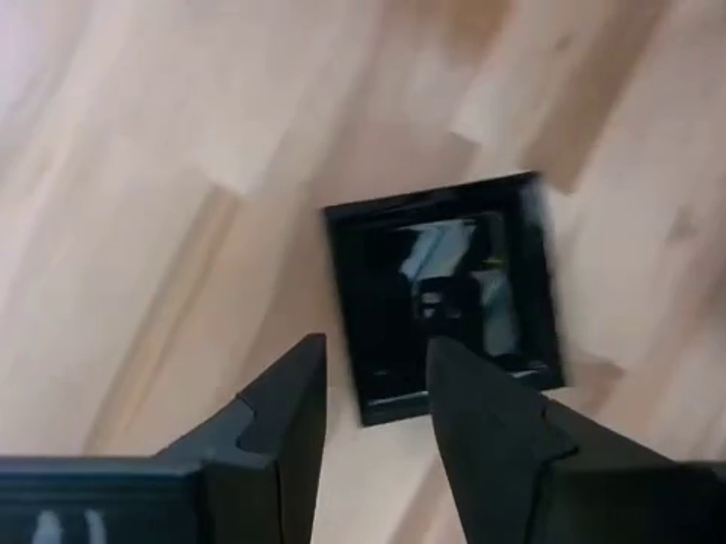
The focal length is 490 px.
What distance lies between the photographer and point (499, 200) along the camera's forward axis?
14.8 centimetres

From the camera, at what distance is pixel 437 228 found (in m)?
0.147

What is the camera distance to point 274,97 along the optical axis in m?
0.146

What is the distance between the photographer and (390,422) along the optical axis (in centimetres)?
15.6

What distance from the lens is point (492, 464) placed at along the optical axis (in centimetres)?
7.4

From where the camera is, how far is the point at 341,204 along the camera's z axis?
0.147m

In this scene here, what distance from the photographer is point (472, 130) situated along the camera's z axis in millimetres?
153

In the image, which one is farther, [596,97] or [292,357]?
[596,97]

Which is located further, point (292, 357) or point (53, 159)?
point (53, 159)

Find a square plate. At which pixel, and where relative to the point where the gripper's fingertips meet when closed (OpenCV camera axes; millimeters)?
(446,295), offset (20, -13, 38)

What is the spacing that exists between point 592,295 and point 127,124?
0.153 metres

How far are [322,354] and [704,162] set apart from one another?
0.146m

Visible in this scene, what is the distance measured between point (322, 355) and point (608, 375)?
0.376ft

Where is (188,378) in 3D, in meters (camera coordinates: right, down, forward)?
(-0.054, 0.033, 0.148)

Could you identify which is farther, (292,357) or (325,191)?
(325,191)

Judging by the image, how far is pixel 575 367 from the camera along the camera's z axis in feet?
0.530

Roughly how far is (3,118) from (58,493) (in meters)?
0.147

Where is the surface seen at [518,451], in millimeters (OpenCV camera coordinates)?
(21, 24, 67)
